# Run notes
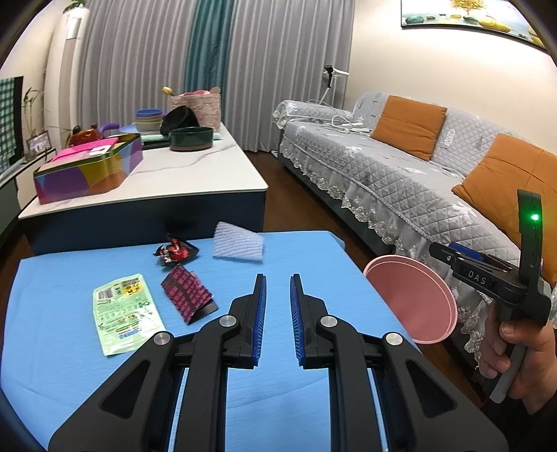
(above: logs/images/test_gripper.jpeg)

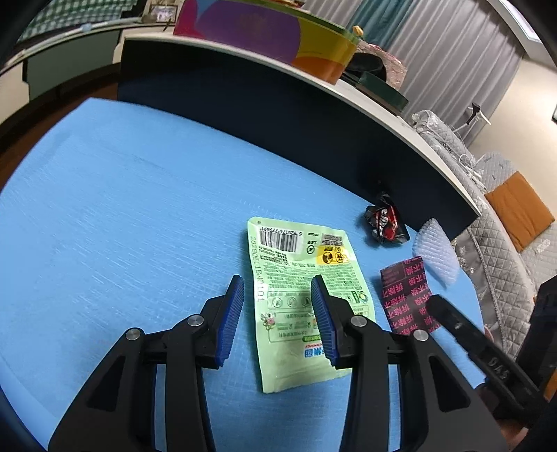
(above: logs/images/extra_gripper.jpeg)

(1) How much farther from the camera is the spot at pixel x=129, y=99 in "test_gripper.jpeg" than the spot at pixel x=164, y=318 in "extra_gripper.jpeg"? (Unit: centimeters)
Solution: 129.5 cm
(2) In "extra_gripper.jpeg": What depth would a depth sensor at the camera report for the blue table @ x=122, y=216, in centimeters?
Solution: 12.3 cm
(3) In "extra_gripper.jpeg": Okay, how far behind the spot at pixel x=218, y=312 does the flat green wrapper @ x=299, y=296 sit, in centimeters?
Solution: 4.5 cm
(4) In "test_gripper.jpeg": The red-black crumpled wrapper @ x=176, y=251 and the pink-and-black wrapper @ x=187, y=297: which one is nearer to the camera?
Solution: The pink-and-black wrapper
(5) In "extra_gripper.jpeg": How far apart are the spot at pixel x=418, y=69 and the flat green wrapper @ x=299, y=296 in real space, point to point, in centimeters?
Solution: 224.1 cm
